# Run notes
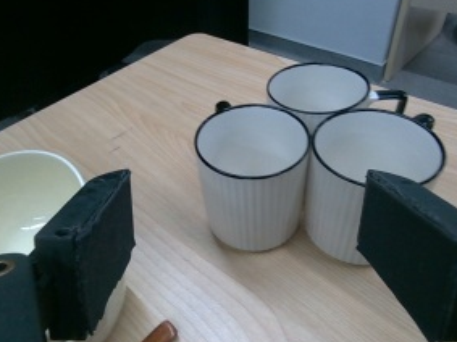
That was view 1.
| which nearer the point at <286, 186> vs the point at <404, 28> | the point at <286, 186> |
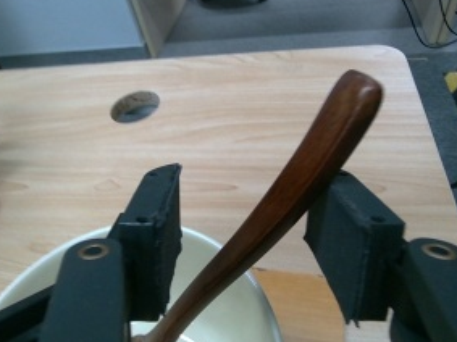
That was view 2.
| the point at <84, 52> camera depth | 1618 mm |
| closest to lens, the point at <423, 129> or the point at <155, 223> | the point at <155, 223> |
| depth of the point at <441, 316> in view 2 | 54 mm |
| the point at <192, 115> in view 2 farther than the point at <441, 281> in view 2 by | 254 mm |
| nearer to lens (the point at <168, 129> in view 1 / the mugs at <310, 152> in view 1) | the mugs at <310, 152> in view 1 |
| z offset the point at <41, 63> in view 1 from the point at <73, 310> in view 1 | 1232 mm |
